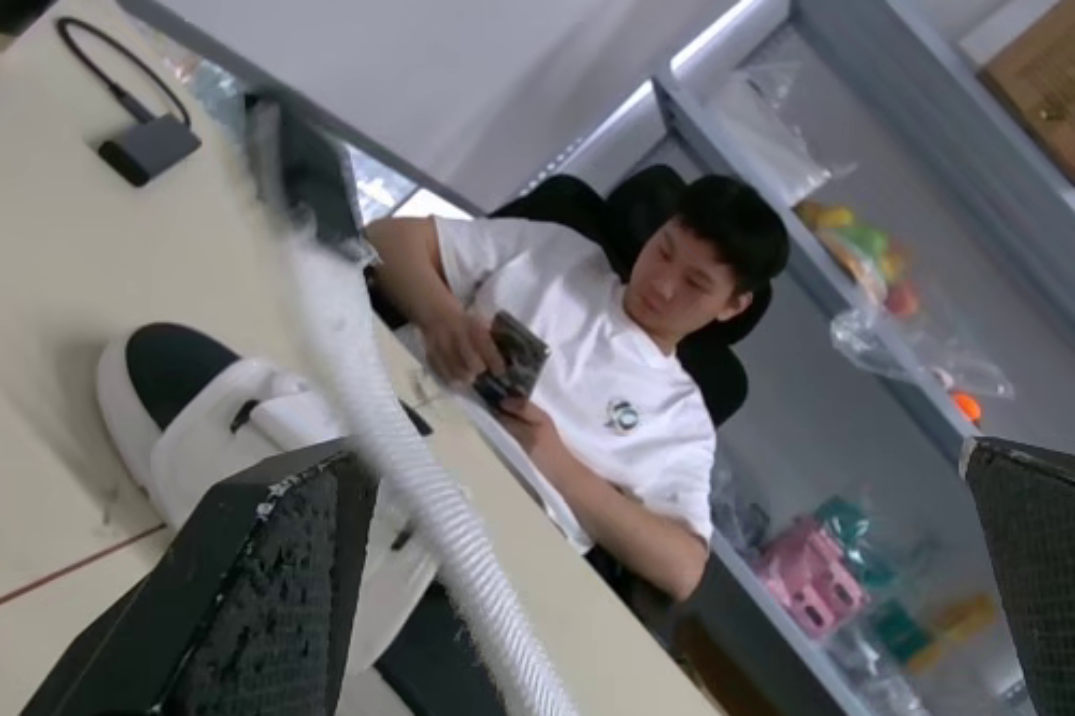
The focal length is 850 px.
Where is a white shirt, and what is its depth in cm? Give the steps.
Position in the image: (624, 401)
Opposite edges: (489, 219), (711, 521)
Span in the image = sqrt((711 - 489)^2 + (521 - 219)^2) = 375 px
Physical span ≈ 53.3 cm
Distance from the camera = focal length * physical span / span in the image = 850 * 53.3 / 375 = 120.8 cm
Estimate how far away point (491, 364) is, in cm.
97.6
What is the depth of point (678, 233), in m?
1.151
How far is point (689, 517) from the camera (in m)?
1.173
